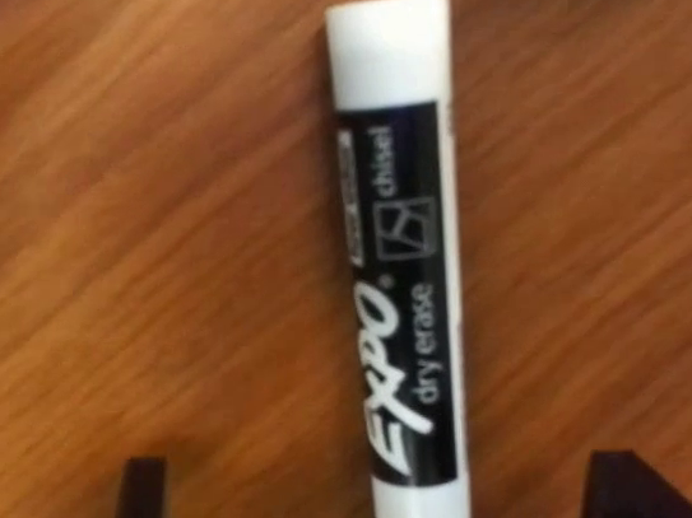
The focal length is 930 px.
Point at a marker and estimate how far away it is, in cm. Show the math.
Location: (408, 316)
Edge pixels: (356, 337), (462, 332)
Apparent size = √((462 − 356)² + (337 − 332)²) = 106 px
True size ≈ 1.6 cm
Distance from the camera = focal length × true size ÷ apparent size = 930 × 1.6 ÷ 106 = 14.0 cm
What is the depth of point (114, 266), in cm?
15.4
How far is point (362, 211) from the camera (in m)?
0.137
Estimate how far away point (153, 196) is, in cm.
15.1
